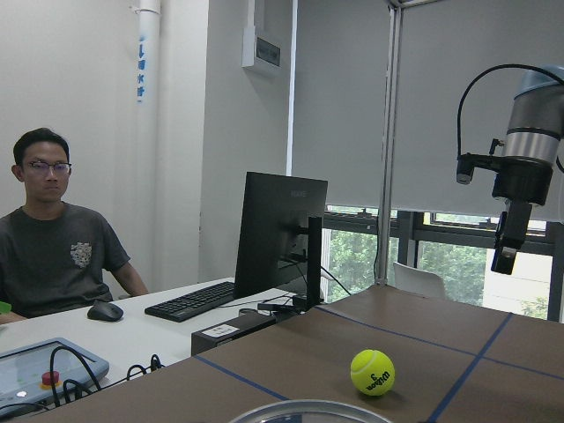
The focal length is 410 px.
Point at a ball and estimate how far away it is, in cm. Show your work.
Pixel: (373, 372)
Opposite edges: (351, 372), (394, 372)
Span in the image = 394 - 351 = 43 px
Real span ≈ 6.5 cm
Depth = focal length · real span / span in the image = 410 · 6.5 / 43 = 62.0 cm
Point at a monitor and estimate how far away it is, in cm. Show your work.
Pixel: (278, 253)
Opposite edges: (277, 287), (289, 176)
Span in the image = √((289 - 277)² + (287 - 176)²) = 112 px
Real span ≈ 31.7 cm
Depth = focal length · real span / span in the image = 410 · 31.7 / 112 = 116.0 cm
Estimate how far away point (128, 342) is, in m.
1.023
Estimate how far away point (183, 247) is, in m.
2.411
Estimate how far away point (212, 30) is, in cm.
230.6
